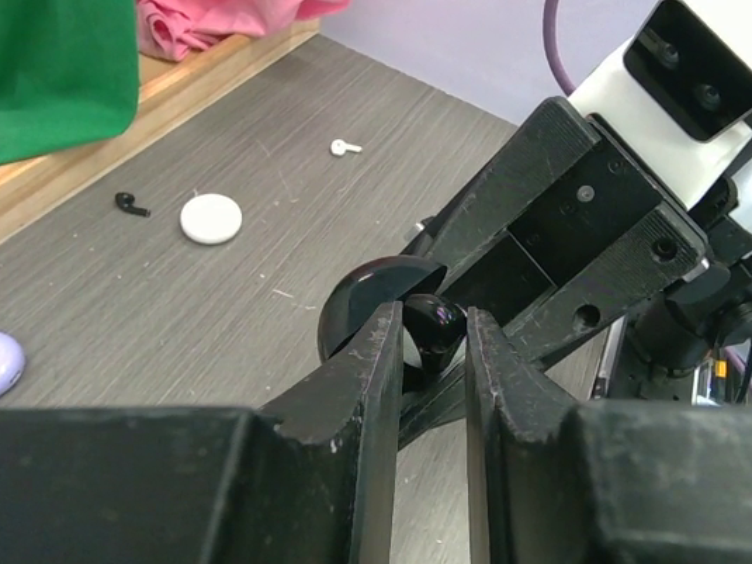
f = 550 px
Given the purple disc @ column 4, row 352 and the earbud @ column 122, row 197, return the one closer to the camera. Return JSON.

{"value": "purple disc"}

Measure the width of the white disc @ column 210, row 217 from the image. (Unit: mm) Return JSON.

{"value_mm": 49}

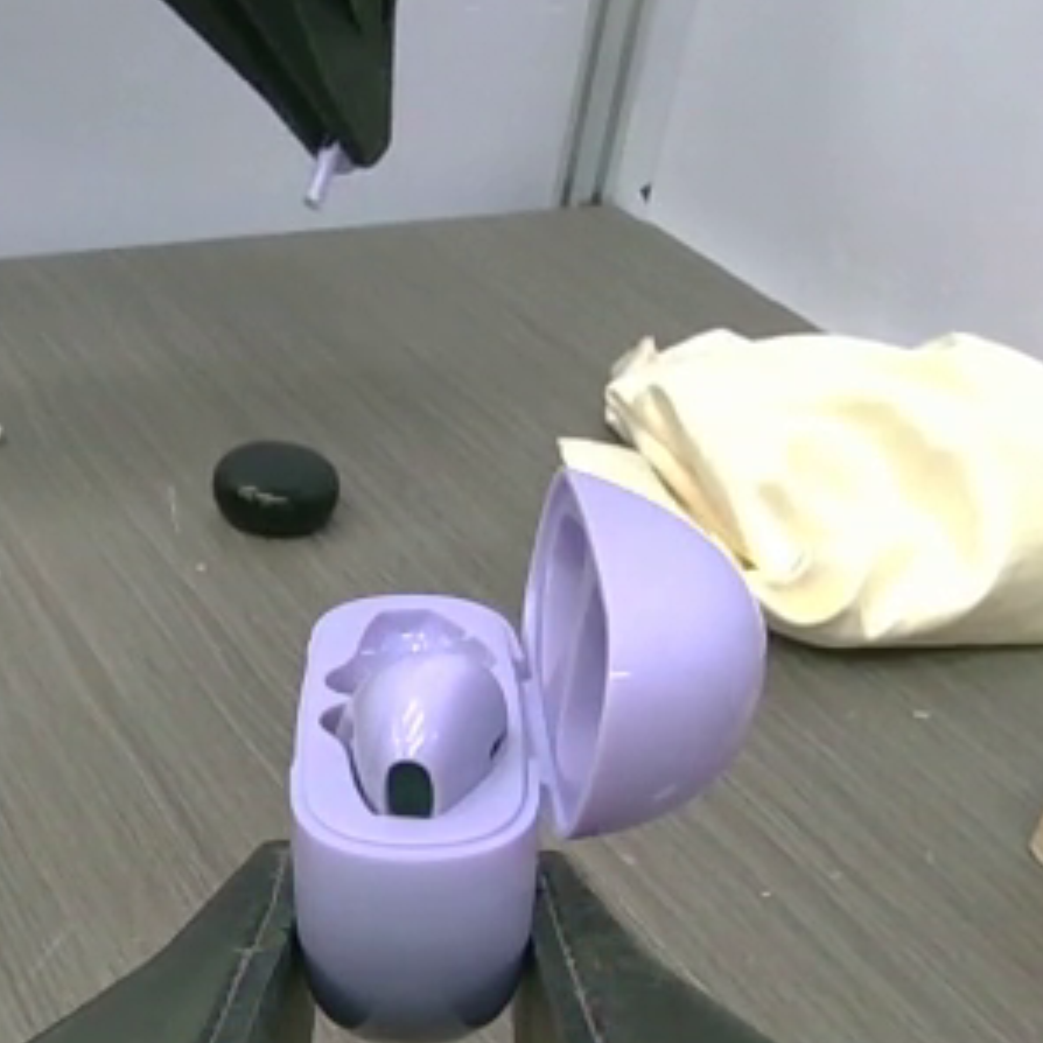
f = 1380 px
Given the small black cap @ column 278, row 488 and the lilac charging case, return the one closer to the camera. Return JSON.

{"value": "lilac charging case"}

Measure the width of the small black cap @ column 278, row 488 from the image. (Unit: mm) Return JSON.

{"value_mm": 46}

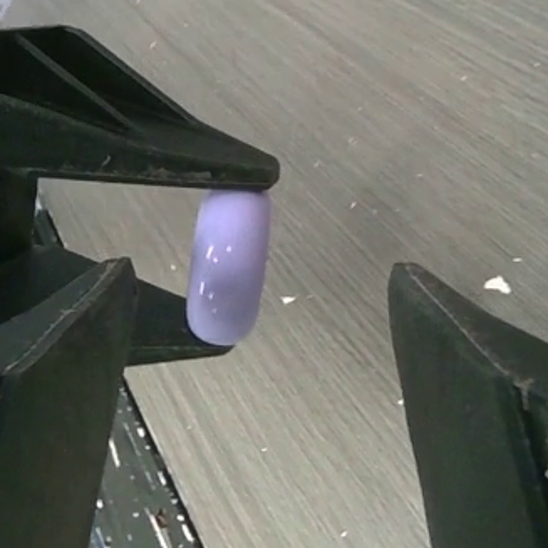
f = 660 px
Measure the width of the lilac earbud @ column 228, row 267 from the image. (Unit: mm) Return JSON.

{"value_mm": 19}

